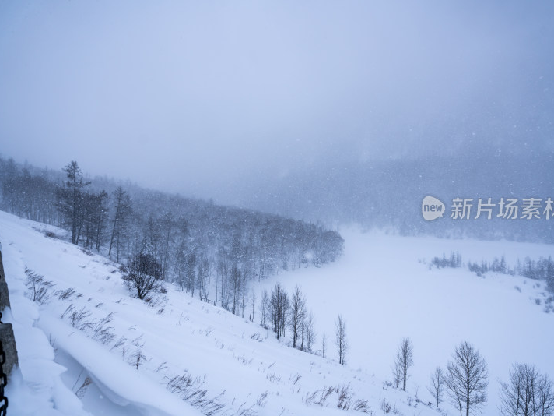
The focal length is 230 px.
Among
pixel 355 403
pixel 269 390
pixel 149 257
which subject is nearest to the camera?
pixel 269 390

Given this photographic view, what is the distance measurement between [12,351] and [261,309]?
46169 millimetres

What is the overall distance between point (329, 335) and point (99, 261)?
35.1 meters

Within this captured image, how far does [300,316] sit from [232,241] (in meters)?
46.8

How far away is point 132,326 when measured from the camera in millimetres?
6683

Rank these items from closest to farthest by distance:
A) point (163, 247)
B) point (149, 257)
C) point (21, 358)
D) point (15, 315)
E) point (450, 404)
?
point (21, 358) → point (15, 315) → point (149, 257) → point (450, 404) → point (163, 247)

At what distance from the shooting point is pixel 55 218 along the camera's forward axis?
6328 centimetres

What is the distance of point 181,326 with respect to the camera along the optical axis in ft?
30.1

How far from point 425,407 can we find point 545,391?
21.4m

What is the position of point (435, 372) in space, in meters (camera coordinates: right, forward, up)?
(23.23, 33.36, -24.31)

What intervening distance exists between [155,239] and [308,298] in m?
35.3

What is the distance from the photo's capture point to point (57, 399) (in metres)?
2.20

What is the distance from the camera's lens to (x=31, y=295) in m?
5.53

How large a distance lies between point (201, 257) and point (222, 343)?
5762 centimetres

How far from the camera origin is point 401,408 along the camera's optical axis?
41.2 ft

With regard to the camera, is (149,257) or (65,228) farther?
(65,228)

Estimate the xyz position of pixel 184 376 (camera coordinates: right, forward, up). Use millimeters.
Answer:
(-1792, 4554, -3298)

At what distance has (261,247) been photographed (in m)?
72.5

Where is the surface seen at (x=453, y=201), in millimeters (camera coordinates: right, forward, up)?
(33299, 43029, 1041)

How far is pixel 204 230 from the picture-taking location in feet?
257

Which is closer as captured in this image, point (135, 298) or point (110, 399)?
point (110, 399)

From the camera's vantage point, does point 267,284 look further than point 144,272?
Yes

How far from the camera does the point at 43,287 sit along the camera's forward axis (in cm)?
685
